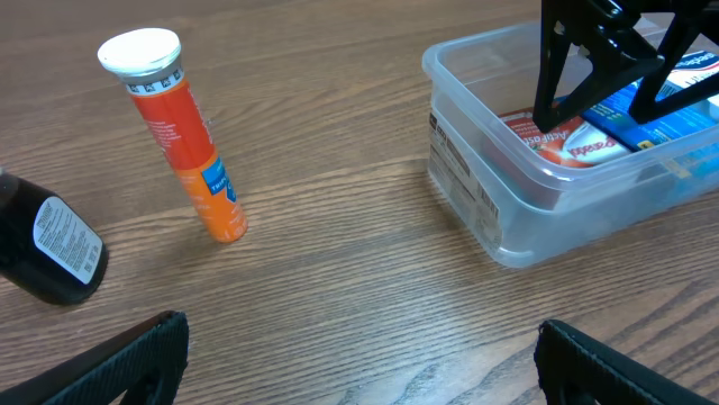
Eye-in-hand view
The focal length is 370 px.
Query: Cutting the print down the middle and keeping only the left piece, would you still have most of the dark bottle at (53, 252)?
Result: Yes
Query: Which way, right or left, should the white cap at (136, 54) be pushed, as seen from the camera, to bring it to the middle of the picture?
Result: Right
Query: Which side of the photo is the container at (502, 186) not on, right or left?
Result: Left
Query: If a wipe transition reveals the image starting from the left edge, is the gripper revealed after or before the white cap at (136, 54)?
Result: After
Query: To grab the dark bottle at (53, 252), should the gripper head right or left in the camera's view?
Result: Left
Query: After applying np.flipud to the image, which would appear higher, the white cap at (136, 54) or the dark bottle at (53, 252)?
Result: The dark bottle
